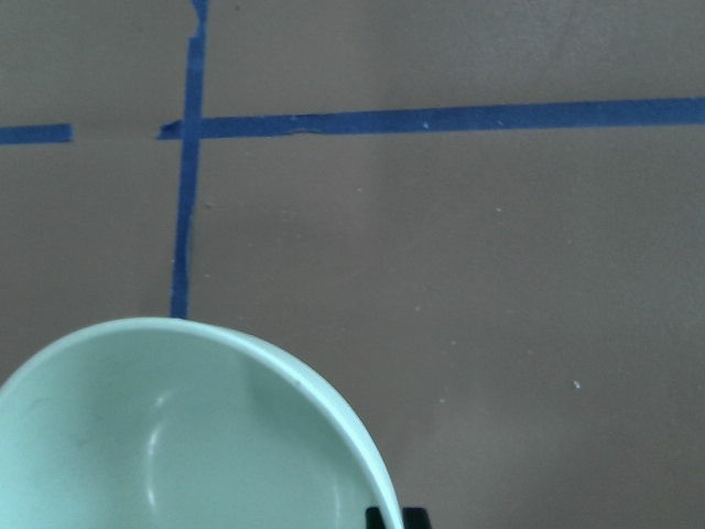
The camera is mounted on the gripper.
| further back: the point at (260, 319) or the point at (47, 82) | The point at (47, 82). |
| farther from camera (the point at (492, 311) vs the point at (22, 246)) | The point at (22, 246). |
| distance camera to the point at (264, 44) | 23.7 cm. |
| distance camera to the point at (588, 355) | 19.3 cm. |
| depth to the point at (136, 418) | 18.5 cm. |
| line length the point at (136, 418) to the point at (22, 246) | 14.6 cm. |
